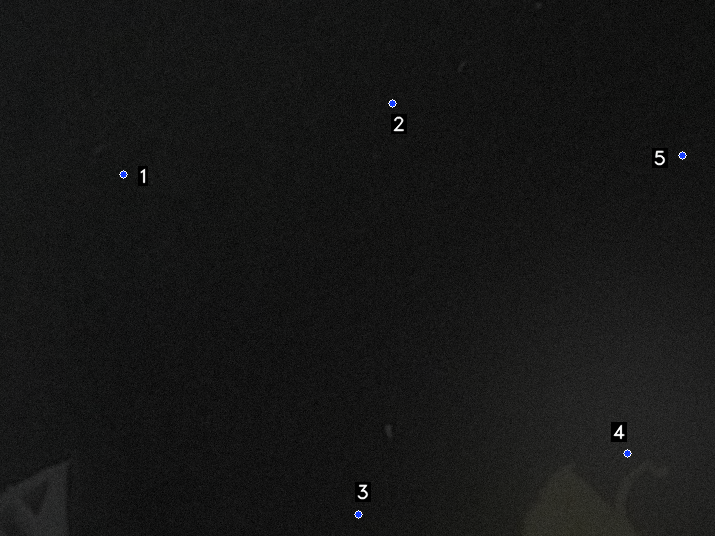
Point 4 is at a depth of 14.4 centimeters.
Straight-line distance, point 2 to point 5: 3.6 centimeters.
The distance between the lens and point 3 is 13.9 centimeters.
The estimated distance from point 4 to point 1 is 7.1 centimeters.
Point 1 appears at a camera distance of 13.1 centimeters.
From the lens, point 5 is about 14.3 centimeters away.
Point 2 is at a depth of 13.6 centimeters.
